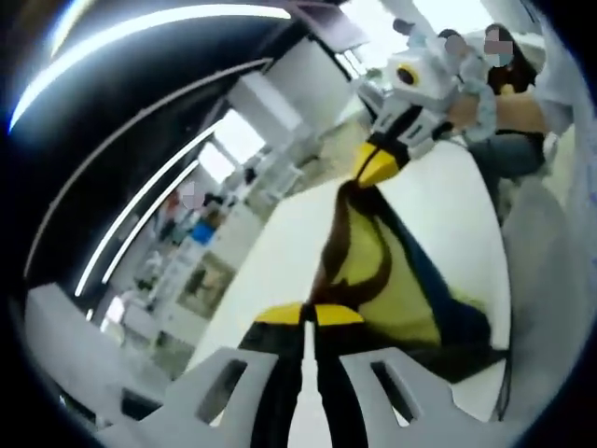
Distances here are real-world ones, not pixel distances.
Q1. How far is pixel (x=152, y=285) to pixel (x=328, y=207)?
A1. About 5.59 metres.

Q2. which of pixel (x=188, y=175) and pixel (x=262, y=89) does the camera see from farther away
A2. Pixel (x=188, y=175).

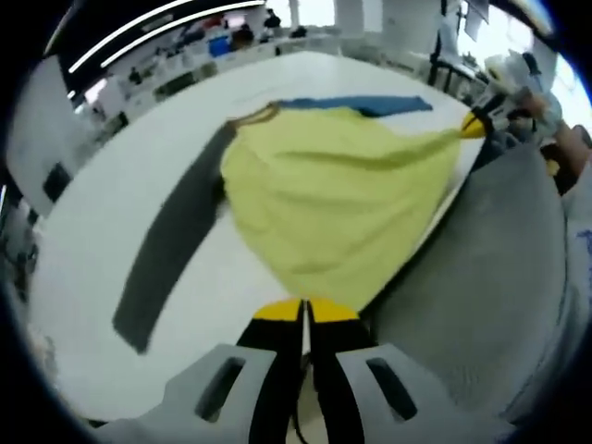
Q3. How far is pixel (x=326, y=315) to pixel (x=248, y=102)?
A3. About 0.57 metres.

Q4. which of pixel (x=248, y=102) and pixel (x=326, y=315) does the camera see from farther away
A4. Pixel (x=248, y=102).

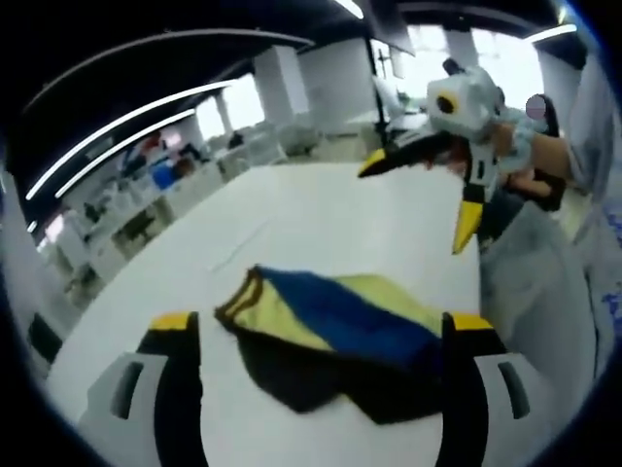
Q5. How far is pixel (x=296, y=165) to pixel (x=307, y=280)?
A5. About 0.82 metres.

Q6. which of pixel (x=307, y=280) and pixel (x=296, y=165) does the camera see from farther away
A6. Pixel (x=296, y=165).

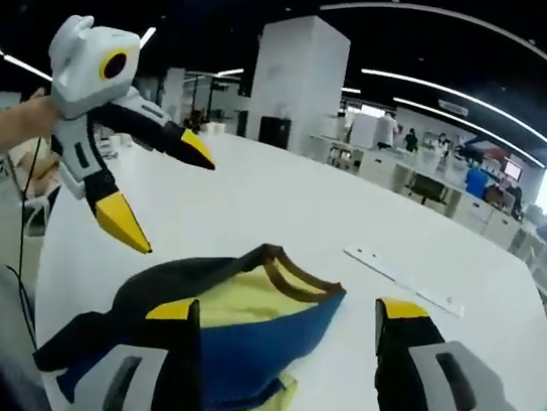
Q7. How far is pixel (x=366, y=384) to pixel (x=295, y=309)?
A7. About 0.14 metres.

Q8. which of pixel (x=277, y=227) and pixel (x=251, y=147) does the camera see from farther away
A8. Pixel (x=251, y=147).

